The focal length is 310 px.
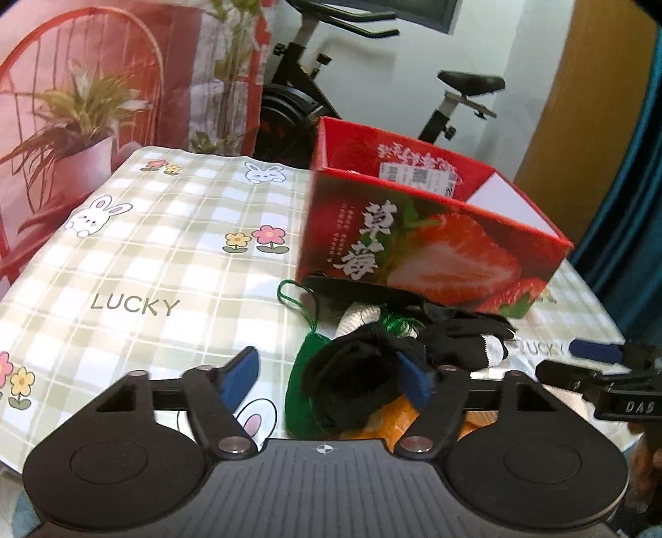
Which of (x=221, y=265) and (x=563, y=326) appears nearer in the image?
(x=221, y=265)

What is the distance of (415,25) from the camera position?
947 mm

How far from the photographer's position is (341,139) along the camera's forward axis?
1.406 ft

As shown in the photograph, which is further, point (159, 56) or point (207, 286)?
point (159, 56)

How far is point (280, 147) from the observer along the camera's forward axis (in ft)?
3.69

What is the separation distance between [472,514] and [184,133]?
2.717 ft

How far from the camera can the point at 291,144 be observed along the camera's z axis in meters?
1.11

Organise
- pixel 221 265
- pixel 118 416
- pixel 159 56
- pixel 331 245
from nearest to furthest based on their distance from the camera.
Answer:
pixel 118 416
pixel 331 245
pixel 221 265
pixel 159 56

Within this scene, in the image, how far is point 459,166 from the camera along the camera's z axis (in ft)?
1.47

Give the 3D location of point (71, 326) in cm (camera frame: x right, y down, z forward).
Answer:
(-23.6, 4.2, 21.3)

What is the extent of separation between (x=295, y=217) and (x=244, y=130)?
2.275 ft

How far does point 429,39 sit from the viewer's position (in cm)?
97.5

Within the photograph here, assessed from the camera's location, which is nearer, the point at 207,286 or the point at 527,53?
the point at 207,286

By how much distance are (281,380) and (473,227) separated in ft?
0.73

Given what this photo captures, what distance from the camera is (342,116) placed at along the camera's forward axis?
126.5 cm

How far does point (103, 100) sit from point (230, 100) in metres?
0.48

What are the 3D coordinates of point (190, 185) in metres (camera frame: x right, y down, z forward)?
(-0.210, -0.148, 0.435)

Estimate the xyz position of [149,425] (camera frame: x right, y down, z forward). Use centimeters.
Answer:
(-4.3, 3.5, 6.0)

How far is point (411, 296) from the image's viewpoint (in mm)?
258

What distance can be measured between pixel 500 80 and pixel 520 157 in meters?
0.29

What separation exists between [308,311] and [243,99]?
0.84 m

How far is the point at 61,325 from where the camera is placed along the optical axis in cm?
20.9

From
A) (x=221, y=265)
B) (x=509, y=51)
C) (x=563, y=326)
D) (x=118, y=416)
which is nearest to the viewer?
(x=118, y=416)
